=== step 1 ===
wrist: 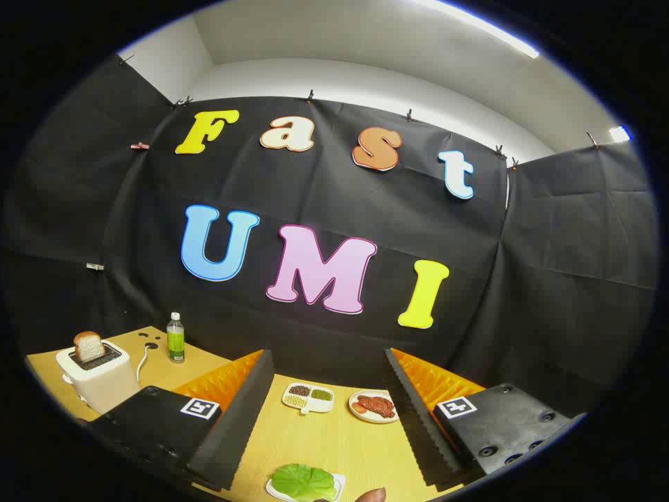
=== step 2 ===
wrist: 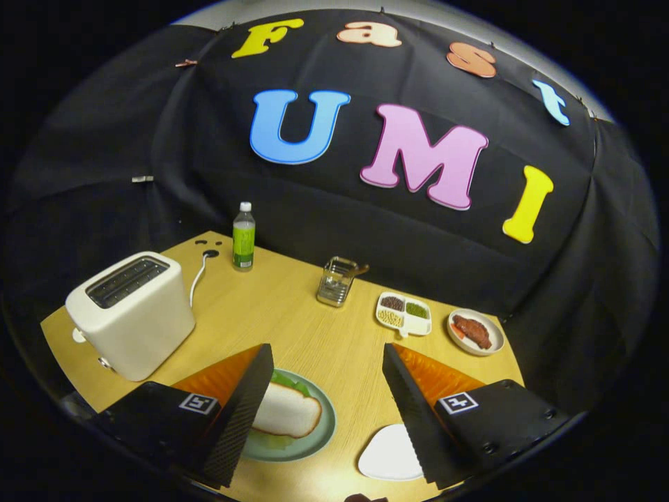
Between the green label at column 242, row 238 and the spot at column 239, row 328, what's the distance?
~0.278 m

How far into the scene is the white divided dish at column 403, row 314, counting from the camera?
~0.530 m

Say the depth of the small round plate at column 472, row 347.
~0.428 m

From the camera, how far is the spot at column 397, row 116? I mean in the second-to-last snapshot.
~0.856 m

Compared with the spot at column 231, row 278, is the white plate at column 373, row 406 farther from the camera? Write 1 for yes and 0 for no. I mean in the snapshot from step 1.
0

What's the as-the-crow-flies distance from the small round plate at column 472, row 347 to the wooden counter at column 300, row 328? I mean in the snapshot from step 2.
~0.414 m

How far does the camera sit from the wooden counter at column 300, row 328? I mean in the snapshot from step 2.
~0.451 m

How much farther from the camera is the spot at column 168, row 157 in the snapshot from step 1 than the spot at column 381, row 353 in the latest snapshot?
0.390 m

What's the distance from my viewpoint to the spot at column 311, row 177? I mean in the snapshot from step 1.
~0.814 m

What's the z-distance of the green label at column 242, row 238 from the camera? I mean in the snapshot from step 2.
~0.573 m

